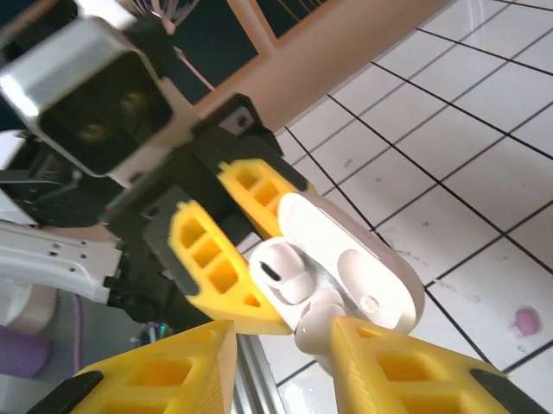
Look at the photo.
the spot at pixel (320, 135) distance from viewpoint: 593 mm
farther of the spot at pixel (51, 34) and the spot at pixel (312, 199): The spot at pixel (51, 34)
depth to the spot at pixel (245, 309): 122 mm
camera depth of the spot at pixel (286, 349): 404 mm
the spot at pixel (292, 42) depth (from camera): 642 mm
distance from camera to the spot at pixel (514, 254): 340 mm
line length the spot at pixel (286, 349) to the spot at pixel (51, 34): 367 mm
